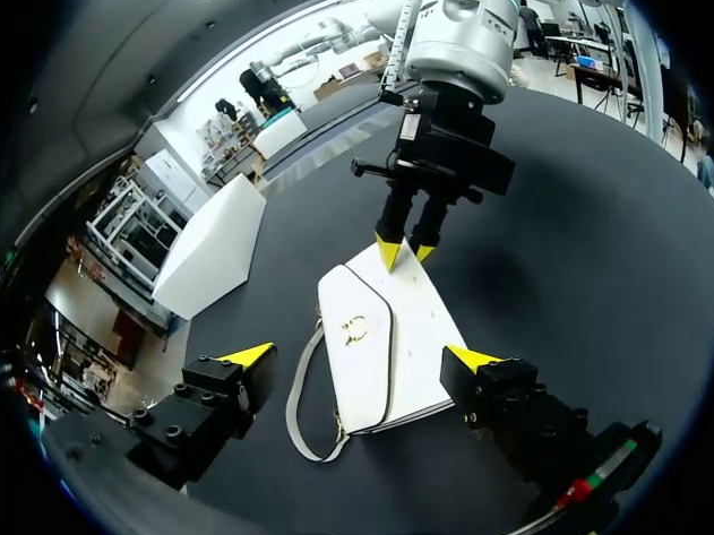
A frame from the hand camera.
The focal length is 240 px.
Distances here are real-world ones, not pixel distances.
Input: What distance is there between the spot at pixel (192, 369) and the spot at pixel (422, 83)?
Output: ~254 millimetres.
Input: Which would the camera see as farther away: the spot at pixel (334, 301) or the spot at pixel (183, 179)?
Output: The spot at pixel (183, 179).
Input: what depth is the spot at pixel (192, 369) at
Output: ~66 millimetres.
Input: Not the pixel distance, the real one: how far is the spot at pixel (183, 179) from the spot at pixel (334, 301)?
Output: ~5333 millimetres.
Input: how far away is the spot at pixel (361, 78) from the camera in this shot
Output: ~3724 millimetres.
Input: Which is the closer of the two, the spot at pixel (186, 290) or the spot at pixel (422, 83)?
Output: The spot at pixel (422, 83).
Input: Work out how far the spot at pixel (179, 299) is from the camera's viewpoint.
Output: ~529 millimetres.
